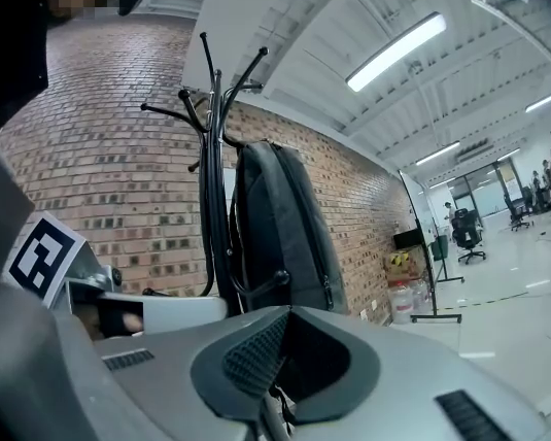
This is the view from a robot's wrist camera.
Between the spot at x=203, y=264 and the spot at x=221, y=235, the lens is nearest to the spot at x=221, y=235.
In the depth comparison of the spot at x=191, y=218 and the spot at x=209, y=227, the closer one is the spot at x=209, y=227.
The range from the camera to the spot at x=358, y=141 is 2100 mm.
